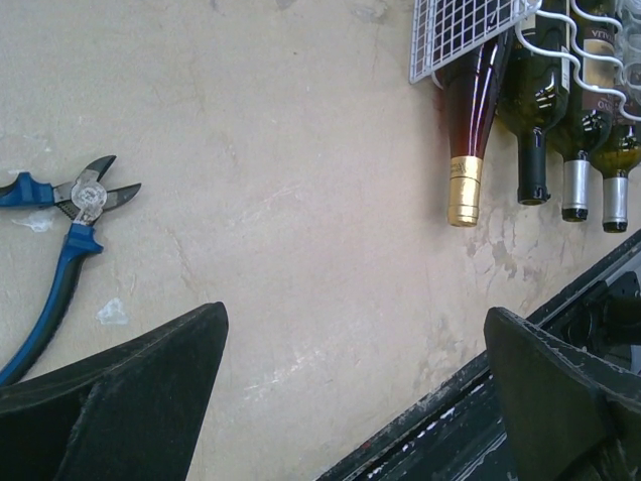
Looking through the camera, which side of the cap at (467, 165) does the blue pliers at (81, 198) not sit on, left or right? right
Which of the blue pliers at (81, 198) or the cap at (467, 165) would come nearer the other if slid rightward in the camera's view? the blue pliers
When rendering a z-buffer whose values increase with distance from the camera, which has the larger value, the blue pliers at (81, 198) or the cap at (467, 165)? the cap
